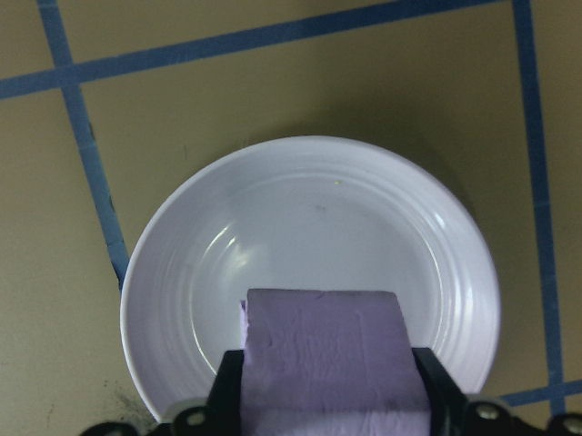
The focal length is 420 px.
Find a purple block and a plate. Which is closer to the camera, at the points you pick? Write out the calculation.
Purple block: at (326, 350), depth ≈ 13.5 cm
Plate: at (309, 210), depth ≈ 23.3 cm
Depths: 13.5 < 23.3
Closer to the camera: purple block
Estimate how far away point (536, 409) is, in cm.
26.5
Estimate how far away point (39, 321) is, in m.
0.24
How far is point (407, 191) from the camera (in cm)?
22.5
